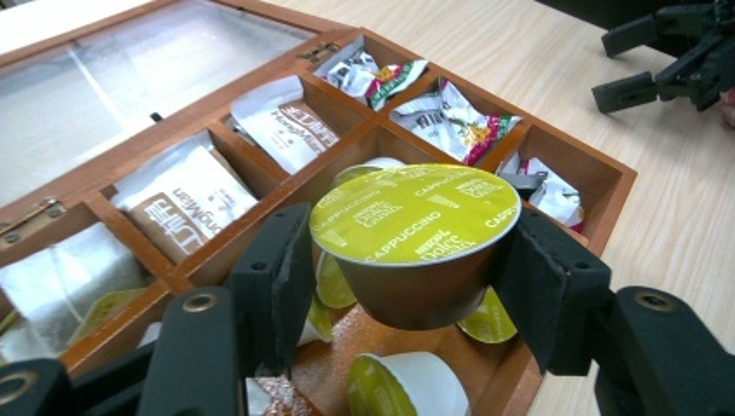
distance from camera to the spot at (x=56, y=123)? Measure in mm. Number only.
249

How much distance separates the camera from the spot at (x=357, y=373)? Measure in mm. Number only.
153

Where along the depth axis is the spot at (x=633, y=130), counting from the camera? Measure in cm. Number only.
30.2

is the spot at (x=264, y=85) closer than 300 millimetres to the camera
yes

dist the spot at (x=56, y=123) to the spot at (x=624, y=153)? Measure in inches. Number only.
16.0

